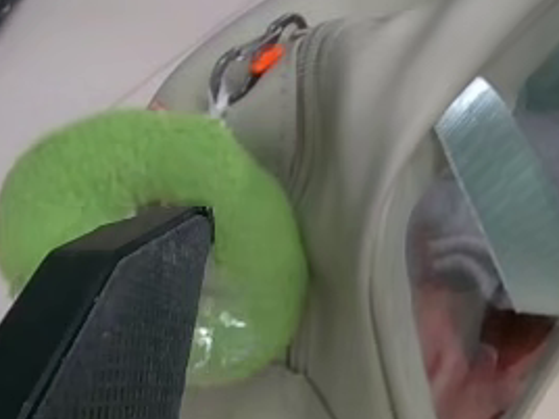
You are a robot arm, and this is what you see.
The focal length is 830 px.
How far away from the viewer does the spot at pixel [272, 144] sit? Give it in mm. Roughly 190 mm
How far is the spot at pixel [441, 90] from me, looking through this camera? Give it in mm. Roughly 179 mm
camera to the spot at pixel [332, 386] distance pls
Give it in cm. Roughly 20.4 cm
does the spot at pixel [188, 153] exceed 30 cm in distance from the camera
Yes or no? No
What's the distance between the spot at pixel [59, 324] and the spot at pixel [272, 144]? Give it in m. Roughly 0.122 m
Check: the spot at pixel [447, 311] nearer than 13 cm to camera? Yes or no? No
